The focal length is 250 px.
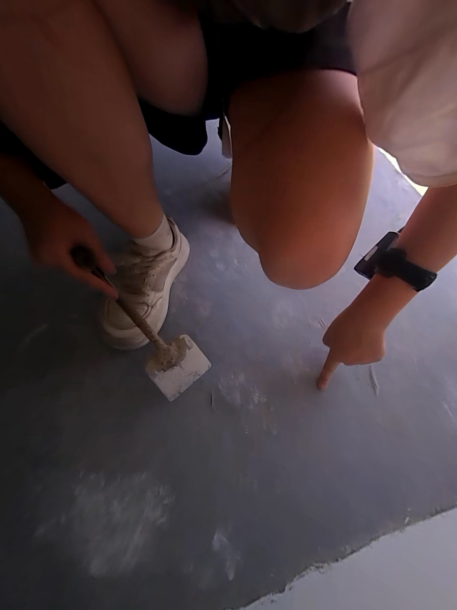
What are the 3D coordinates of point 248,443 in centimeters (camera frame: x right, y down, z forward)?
(3.3, 22.4, 40.9)

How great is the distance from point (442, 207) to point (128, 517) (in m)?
0.58

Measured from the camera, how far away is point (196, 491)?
15.18 inches

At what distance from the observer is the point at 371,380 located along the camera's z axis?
454 millimetres

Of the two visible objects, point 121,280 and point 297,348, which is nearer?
point 121,280

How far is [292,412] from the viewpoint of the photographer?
17.09 inches

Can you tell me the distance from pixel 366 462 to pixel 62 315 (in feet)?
2.00

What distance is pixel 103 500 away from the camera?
1.244ft

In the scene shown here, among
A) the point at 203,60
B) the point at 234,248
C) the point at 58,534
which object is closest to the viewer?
the point at 203,60

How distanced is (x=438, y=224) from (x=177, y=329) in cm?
41.5

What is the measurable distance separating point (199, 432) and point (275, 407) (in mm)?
134

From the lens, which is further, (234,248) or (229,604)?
(234,248)

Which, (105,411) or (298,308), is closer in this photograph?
(105,411)

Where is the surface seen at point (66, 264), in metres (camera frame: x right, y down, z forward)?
(-0.188, -0.047, 0.291)

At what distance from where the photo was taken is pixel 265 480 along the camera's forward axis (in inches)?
15.34

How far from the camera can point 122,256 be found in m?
0.43

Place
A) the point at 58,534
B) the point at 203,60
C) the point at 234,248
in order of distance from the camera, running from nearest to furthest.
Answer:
the point at 203,60, the point at 58,534, the point at 234,248

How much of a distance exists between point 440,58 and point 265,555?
1.836 feet

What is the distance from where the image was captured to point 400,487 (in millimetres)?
385

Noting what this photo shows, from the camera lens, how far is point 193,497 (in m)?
0.38

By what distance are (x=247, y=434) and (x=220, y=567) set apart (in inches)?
6.67

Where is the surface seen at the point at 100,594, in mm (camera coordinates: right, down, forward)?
(-173, 388, 337)

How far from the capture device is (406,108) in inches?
8.35
